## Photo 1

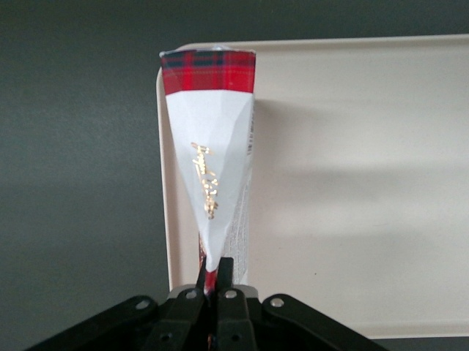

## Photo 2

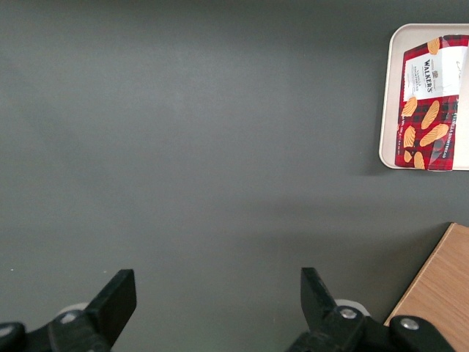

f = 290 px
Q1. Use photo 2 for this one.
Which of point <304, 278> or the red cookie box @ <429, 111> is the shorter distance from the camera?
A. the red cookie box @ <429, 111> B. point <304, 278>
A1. B

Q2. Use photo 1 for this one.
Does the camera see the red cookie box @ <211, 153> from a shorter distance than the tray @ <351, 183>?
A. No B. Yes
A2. B

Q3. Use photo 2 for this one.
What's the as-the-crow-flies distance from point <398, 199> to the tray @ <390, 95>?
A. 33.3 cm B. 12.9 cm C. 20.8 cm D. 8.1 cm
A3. C

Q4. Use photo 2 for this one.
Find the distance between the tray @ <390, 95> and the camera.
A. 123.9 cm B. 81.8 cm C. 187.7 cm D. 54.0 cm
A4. D

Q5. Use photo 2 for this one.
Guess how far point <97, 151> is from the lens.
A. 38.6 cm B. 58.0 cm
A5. B

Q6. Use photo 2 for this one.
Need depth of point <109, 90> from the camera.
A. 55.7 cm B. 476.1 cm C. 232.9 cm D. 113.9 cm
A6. A

